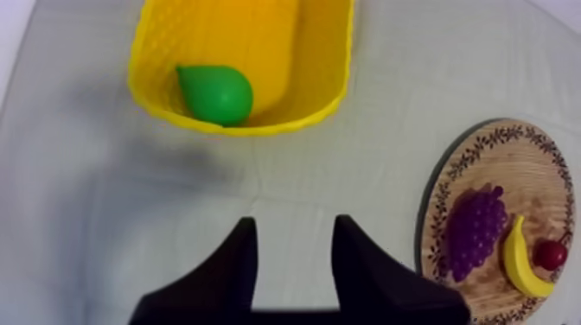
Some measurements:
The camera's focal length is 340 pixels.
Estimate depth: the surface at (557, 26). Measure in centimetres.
42.7
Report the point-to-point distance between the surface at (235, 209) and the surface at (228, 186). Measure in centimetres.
2.8
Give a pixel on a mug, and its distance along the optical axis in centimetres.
not in frame
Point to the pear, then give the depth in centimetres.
(217, 94), 33.4 cm
